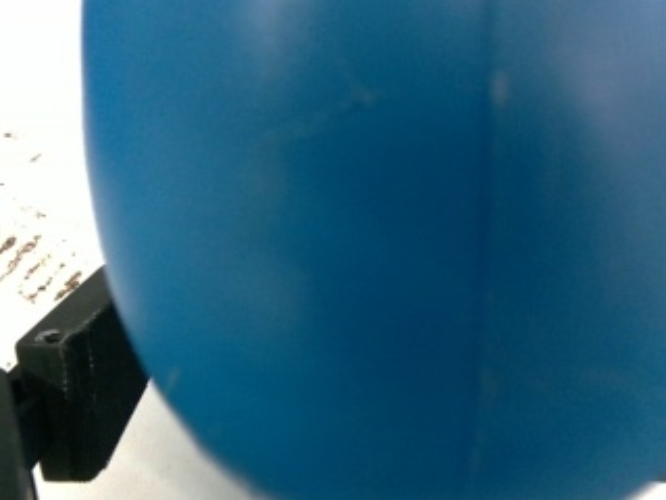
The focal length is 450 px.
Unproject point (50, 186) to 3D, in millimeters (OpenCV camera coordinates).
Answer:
(-151, -34, 229)

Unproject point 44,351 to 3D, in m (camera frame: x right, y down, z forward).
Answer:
(-0.043, 0.015, 0.064)

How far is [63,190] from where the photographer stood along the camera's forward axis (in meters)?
0.228

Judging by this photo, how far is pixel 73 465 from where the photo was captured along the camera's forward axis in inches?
2.72

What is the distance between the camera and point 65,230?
0.699 feet

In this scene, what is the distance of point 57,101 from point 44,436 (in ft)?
0.885

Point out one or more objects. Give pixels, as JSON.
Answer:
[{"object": "bottle", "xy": [415, 238]}]

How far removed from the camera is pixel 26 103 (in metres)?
0.268

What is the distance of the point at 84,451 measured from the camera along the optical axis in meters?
0.069

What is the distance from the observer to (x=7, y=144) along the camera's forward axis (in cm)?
24.7

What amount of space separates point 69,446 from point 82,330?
0.062 feet

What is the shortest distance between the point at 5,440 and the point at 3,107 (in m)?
0.294

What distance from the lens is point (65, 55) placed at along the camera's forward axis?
0.297m

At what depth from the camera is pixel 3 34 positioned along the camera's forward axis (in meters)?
0.313

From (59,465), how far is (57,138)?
0.780 feet
